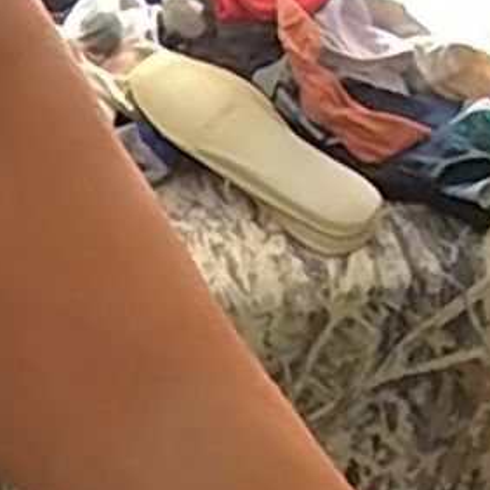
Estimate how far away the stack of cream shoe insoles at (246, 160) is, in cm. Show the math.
Endpoints: (140, 61), (370, 237)
True span ~ 22.4 cm
Span in the image = sqrt((370 - 140)**2 + (237 - 61)**2) = 290 px
Focal length ~ 1060 px
Depth = focal length * true span / span in the image = 1060 * 22.4 / 290 = 81.9 cm
